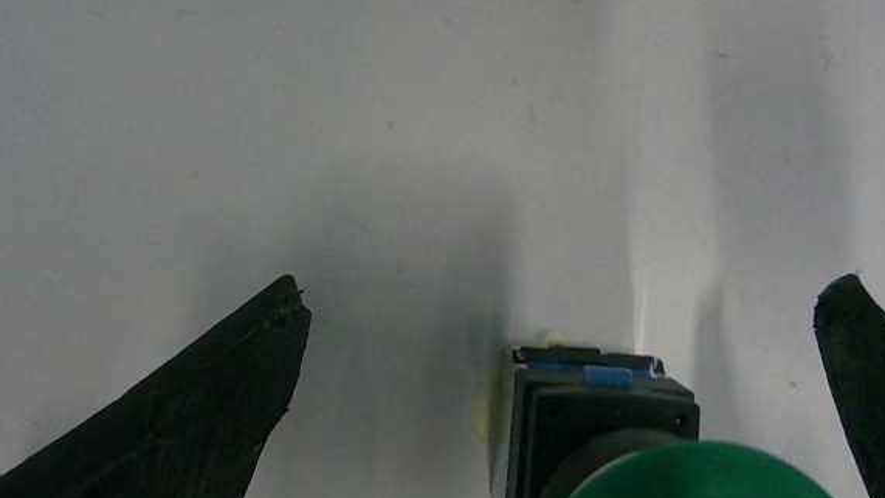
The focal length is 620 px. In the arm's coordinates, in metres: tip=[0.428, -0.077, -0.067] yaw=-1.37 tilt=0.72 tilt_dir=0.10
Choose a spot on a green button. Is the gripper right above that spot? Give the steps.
Green button: pixel (676, 480)
Going straight down, the gripper lands at: (531, 293)
Error right in the image ≈ 0.006 m
Error up in the image ≈ -0.016 m
Image right, in the arm's axes = (cos(yaw), sin(yaw)) = (cos(-1.37), sin(-1.37)) = (0.199, -0.980)
Image up, in the arm's axes = (-sin(yaw), cos(yaw)) = (0.980, 0.199)
Move = error right × image right + error up × image up = 0.006 × (0.199, -0.980) + (-0.016) × (0.980, 0.199) = (-0.014, -0.009) m
Target = tip + move = (0.428, -0.077) + (-0.014, -0.009) = (0.414, -0.086) m
Length of the move = √((-0.014)² + (-0.009)²) = 0.017 m
Lined up (within 0.02 m)? 0.017 < 0.02, so yes
